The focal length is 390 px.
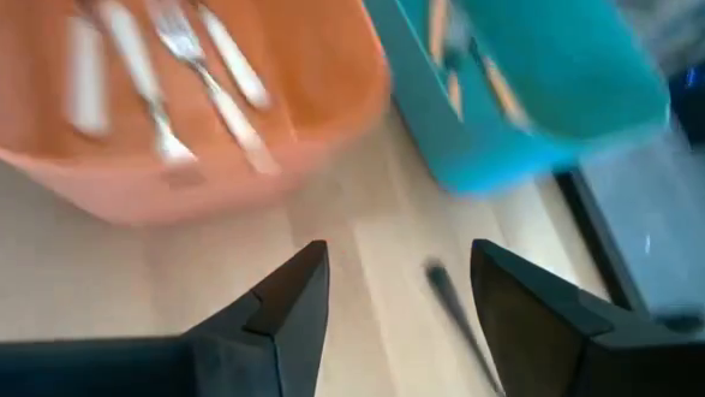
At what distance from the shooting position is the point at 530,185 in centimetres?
38.7

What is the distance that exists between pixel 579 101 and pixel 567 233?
0.440ft

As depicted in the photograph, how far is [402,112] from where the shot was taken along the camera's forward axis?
1.159ft

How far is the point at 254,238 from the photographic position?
0.887 feet

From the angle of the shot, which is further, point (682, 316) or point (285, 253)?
point (682, 316)

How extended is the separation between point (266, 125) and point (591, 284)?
0.33 m

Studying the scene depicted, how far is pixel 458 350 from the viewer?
294 millimetres

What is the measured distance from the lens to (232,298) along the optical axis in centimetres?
25.2

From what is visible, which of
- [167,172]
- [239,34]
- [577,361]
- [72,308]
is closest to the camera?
[577,361]

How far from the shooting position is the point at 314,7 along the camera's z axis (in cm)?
28.2

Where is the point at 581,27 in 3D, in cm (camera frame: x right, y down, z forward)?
(22.4, -16.7, 37.0)

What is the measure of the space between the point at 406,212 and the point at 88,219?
221 millimetres

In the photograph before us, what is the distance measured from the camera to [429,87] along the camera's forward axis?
314 millimetres

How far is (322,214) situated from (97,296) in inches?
5.83

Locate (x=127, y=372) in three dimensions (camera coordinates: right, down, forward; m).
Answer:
(-0.021, 0.016, 0.037)

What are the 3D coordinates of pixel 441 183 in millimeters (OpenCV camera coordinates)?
(78, -13, 343)

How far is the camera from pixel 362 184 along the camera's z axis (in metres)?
0.32

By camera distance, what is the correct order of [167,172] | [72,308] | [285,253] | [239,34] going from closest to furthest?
[167,172] < [72,308] < [285,253] < [239,34]

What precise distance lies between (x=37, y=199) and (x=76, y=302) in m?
0.07

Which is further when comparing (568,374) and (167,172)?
(167,172)

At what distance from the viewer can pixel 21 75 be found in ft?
0.80

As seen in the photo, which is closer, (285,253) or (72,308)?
(72,308)

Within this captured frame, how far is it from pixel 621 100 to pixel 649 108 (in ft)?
0.11
